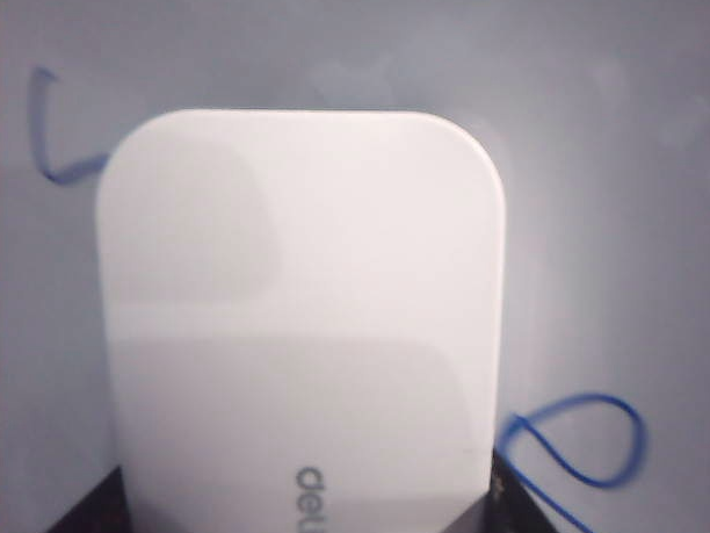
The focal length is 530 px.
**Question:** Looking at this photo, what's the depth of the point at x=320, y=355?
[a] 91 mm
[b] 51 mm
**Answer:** [a]

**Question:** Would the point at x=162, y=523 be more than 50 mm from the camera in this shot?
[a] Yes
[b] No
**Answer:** [a]

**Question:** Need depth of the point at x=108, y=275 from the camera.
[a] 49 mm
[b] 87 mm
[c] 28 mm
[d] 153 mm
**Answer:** [b]

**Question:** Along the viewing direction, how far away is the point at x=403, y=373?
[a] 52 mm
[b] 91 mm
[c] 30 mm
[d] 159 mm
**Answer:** [b]

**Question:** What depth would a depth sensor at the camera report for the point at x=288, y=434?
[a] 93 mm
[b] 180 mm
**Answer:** [a]

